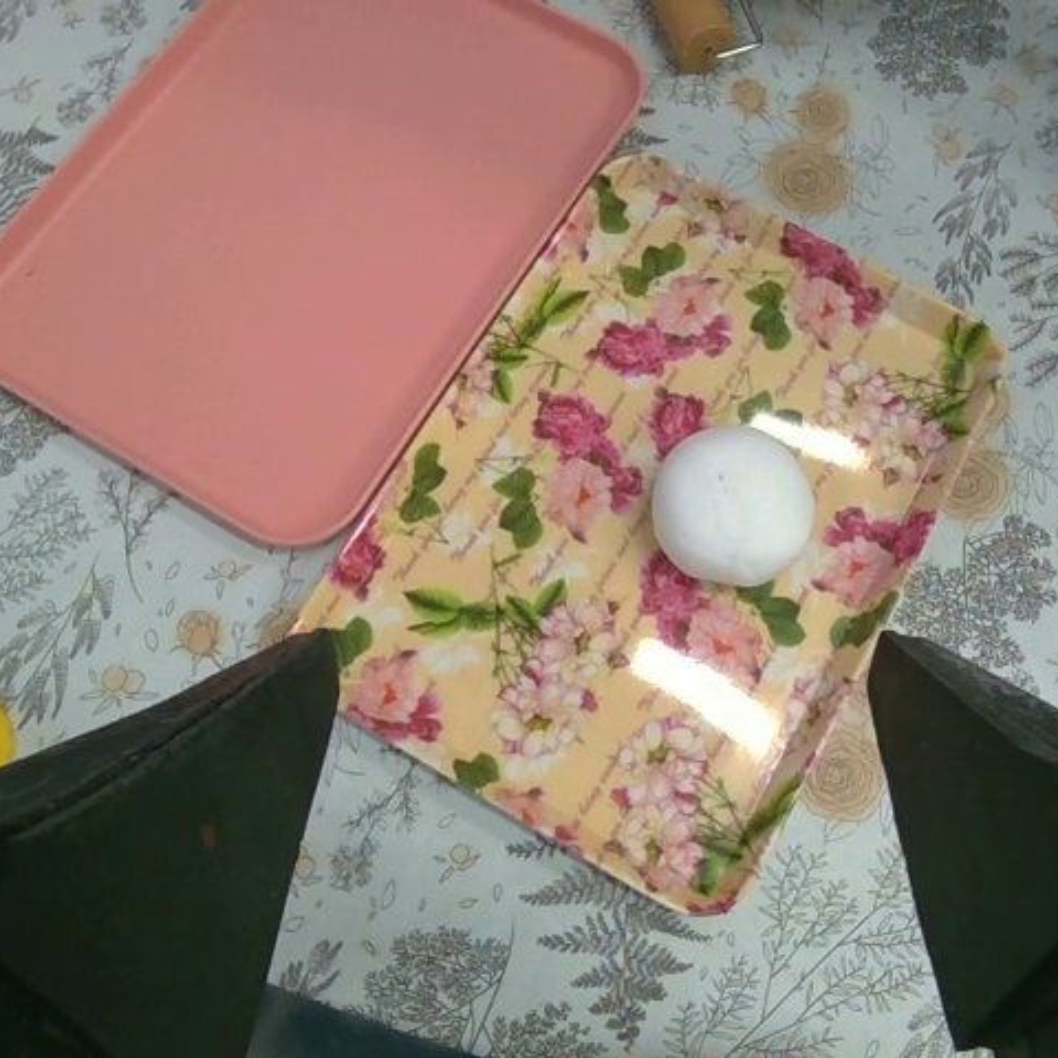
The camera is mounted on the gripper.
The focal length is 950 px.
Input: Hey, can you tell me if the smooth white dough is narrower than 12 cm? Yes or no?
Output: Yes.
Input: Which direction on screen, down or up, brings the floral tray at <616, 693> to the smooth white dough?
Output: Up.
